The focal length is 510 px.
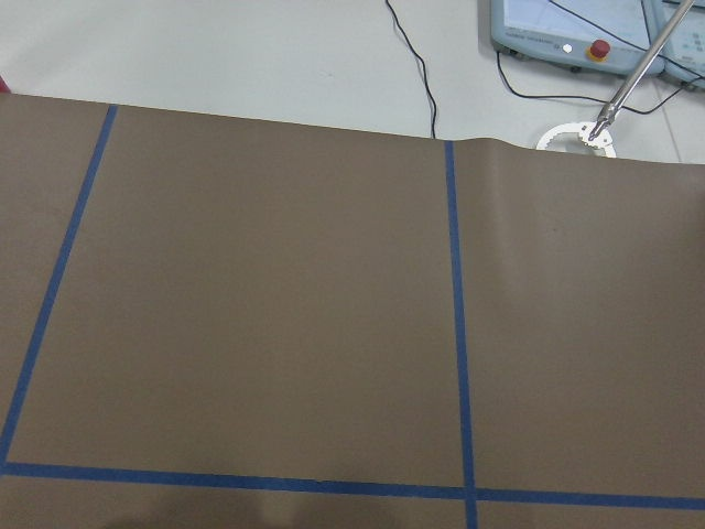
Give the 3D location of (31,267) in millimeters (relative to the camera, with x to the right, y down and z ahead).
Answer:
(-305, 0, 485)

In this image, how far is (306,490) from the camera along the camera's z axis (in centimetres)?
42.4

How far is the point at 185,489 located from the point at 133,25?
0.657m

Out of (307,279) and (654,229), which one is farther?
(654,229)

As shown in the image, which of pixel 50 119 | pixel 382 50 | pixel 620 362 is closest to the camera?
pixel 620 362

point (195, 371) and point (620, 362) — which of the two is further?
point (620, 362)

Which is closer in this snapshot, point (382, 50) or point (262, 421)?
point (262, 421)

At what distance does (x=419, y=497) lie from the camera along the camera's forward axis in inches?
16.87

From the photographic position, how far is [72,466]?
1.370 feet

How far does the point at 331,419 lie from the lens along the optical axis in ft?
1.474

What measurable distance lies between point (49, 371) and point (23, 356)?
1.10 inches

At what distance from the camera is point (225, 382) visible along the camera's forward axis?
0.455m

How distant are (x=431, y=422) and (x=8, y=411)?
362mm

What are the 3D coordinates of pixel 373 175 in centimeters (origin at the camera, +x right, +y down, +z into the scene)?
(2.3, -10.0, 55.6)

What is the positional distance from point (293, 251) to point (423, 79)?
15.38 inches

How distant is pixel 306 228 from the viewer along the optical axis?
52.4cm

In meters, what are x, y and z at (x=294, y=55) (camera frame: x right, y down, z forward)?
(-0.086, -0.311, 0.752)

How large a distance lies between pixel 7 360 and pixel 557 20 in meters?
0.852

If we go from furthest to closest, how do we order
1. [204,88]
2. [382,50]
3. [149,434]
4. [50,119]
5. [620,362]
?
[382,50] > [204,88] > [50,119] > [620,362] > [149,434]

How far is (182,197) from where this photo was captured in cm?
52.8

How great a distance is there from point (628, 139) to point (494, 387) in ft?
1.556

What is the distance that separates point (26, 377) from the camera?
0.444 metres

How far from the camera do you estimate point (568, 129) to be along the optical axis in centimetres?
71.0
